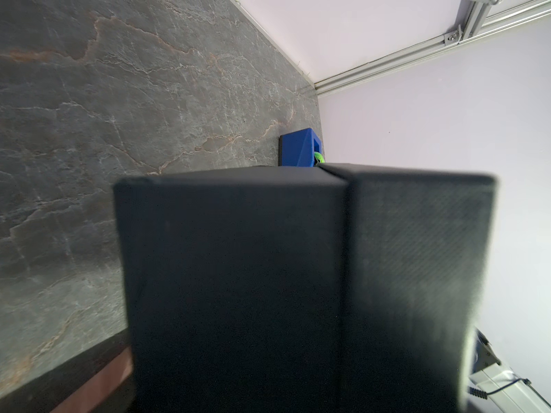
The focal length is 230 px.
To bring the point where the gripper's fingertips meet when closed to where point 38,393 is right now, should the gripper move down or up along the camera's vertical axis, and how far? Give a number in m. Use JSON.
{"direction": "down", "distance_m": 0.054}

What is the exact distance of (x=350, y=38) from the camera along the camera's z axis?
54.6 cm

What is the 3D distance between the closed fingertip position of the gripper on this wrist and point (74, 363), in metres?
0.154

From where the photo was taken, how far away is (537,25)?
1.745 ft

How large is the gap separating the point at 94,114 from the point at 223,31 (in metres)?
0.235

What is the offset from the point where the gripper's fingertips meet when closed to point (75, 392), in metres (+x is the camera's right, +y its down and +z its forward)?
(-0.129, 0.061, 0.057)

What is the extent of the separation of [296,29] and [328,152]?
0.355 metres

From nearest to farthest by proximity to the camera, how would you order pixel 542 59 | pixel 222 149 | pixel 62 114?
pixel 62 114 → pixel 222 149 → pixel 542 59

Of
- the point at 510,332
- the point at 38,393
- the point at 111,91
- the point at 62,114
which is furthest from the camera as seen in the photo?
the point at 510,332

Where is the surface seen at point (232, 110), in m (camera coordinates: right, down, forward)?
(-0.061, -0.129, 0.332)

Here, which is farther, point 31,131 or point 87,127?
point 87,127

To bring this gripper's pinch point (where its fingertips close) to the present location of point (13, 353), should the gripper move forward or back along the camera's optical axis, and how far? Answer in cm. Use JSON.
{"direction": "forward", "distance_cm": 4.0}

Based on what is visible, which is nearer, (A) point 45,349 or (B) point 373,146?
(A) point 45,349

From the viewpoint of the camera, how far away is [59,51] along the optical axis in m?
0.165

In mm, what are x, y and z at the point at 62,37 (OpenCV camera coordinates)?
(-152, -113, 167)

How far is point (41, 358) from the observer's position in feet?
0.471

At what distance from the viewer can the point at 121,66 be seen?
0.201 metres

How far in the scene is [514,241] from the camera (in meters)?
0.589

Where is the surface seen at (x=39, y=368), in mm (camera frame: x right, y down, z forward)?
(-142, 91, 143)

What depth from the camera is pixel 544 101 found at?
21.32 inches

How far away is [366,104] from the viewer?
0.716 meters

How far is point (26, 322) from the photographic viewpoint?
0.140 m

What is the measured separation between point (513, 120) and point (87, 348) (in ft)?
2.898

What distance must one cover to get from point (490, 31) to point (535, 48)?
0.105 meters

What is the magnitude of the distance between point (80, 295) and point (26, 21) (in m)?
0.172

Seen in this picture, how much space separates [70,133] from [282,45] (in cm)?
48.1

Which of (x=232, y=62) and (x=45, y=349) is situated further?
(x=232, y=62)
